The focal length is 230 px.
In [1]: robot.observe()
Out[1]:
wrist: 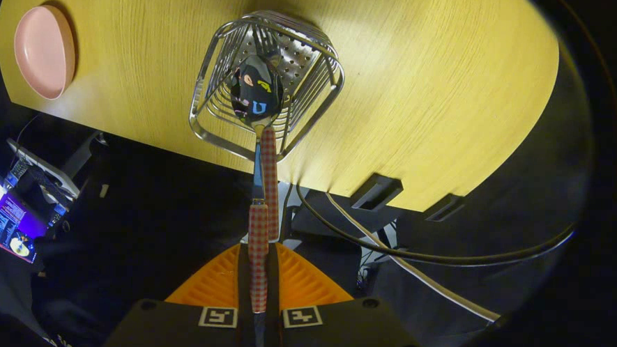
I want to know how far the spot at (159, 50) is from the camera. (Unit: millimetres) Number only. 173
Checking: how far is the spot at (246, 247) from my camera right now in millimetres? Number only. 128
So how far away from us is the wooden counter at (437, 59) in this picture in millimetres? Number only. 173
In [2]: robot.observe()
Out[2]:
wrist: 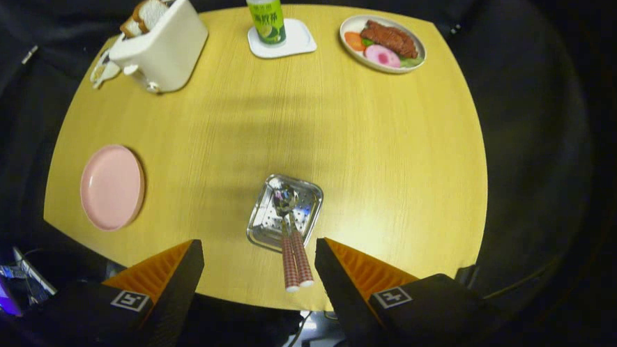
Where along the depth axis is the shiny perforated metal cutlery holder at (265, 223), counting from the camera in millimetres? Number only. 331
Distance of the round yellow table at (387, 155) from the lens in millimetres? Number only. 371
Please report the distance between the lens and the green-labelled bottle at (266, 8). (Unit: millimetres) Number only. 292
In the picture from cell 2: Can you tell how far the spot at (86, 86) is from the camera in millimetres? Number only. 437
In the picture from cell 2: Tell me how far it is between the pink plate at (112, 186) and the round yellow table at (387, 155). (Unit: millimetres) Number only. 561
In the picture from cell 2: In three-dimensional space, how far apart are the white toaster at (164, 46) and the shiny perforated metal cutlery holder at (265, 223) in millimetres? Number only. 398
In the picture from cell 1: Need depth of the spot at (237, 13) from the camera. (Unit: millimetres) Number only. 148
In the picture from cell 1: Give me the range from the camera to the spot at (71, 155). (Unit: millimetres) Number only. 713
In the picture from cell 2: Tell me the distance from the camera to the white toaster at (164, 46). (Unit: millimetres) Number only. 288
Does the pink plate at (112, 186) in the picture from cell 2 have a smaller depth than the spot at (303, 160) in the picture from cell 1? Nope
